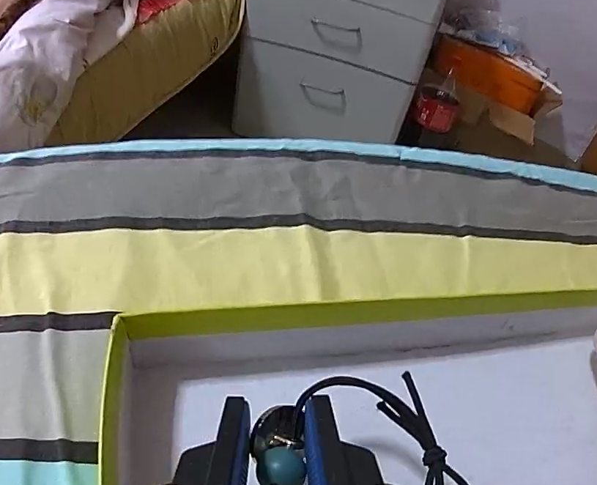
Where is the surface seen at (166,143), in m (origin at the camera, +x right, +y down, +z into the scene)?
(-0.072, -0.056, 0.237)

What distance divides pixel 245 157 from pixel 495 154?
1043 mm

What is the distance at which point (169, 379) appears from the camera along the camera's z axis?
145 millimetres

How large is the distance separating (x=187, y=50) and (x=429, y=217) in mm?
664

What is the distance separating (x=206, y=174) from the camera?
0.733ft

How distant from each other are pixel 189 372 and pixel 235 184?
4.12 inches

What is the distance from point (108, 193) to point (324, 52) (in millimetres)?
782

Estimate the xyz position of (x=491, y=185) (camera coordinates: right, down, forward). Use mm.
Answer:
(123, -38, 269)

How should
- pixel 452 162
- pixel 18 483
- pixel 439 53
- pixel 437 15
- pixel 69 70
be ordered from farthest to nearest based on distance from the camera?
pixel 439 53, pixel 437 15, pixel 69 70, pixel 452 162, pixel 18 483

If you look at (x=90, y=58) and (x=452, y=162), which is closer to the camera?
(x=452, y=162)

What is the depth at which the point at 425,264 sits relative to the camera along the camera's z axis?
213 mm

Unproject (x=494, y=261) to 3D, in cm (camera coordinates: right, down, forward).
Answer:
(10.4, 0.8, 22.4)

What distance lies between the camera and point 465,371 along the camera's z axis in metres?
0.171

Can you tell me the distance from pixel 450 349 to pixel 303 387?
66mm

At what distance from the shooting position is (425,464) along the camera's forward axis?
0.136 metres

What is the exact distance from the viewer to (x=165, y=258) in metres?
0.184

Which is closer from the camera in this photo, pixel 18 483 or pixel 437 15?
pixel 18 483

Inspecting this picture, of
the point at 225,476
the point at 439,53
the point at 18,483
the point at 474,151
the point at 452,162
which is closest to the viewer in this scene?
the point at 225,476

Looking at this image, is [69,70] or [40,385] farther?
[69,70]

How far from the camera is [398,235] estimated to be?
0.725 feet

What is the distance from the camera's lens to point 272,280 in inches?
7.35

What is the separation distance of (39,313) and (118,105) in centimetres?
55.2

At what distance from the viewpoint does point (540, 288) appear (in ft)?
0.722
